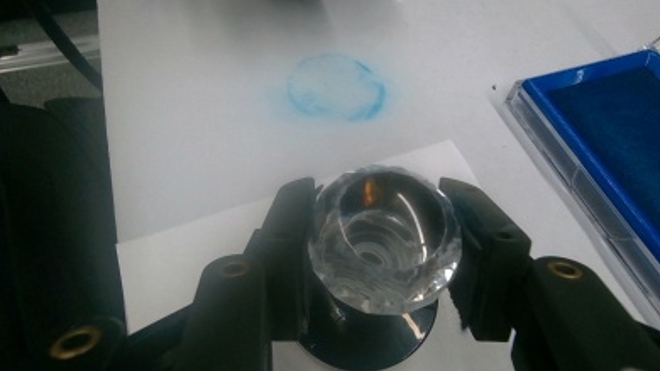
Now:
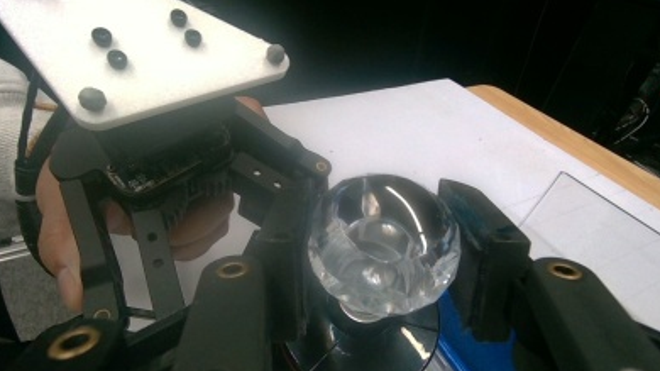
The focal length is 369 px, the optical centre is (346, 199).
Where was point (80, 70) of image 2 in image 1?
out of view
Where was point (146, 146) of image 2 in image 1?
out of view
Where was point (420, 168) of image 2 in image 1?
out of view
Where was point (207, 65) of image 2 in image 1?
out of view
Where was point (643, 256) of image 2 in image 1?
out of view
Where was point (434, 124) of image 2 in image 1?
out of view
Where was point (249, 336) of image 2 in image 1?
on the gripper
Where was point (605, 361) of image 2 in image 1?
on the gripper
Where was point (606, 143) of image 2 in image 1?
out of view
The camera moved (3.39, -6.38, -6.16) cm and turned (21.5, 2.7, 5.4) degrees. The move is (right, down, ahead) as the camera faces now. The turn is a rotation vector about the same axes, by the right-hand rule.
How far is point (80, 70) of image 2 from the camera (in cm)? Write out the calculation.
Match in image 1: out of view, so can't triangulate
Depth ≈ 8.9 cm
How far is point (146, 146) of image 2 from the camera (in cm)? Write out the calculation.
Match in image 1: out of view, so can't triangulate
Depth ≈ 12.8 cm
